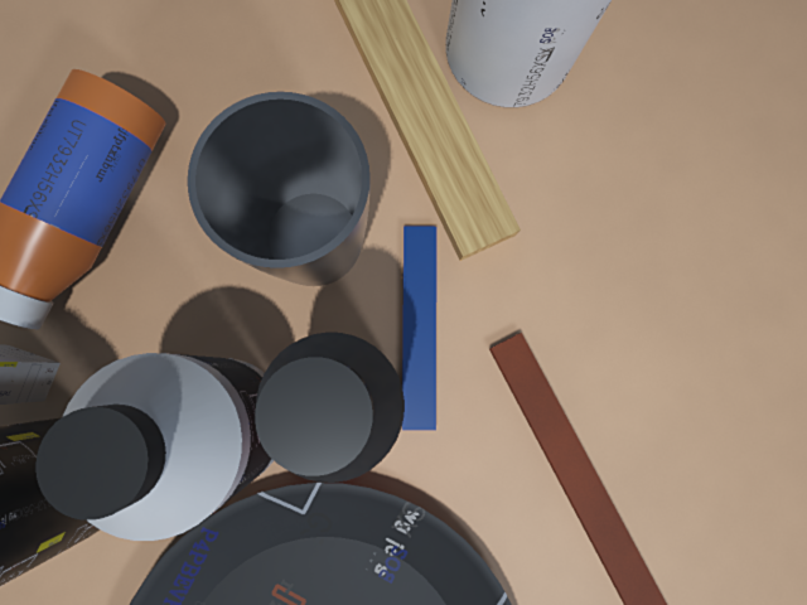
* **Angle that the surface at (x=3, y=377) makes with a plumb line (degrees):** 0°
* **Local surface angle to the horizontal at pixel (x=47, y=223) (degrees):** 27°
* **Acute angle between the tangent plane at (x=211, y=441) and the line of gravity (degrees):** 36°
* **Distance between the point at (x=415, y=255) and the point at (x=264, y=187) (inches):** 3 inches
